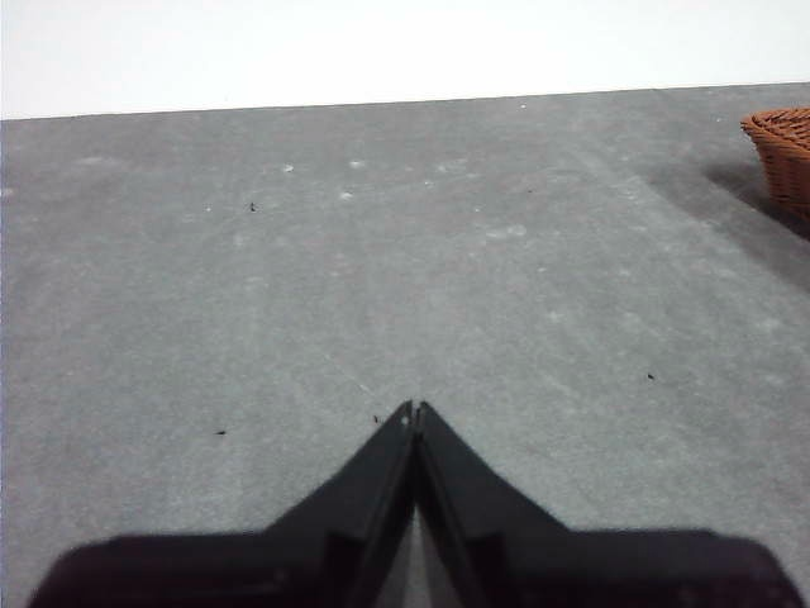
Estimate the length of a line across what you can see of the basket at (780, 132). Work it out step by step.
Physical span ≈ 7.6 cm
Edges: (775, 110), (775, 203)
Span in the image = 203 − 110 = 93 px
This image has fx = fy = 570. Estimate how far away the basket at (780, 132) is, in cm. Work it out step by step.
Depth = focal length × physical span / span in the image = 570 × 7.6 / 93 = 46.6 cm
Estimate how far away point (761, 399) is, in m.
0.289
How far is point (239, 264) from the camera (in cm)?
39.3
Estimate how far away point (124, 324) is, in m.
0.337
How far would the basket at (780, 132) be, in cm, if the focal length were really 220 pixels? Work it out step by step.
Depth = focal length × physical span / span in the image = 220 × 7.6 / 93 = 18.0 cm
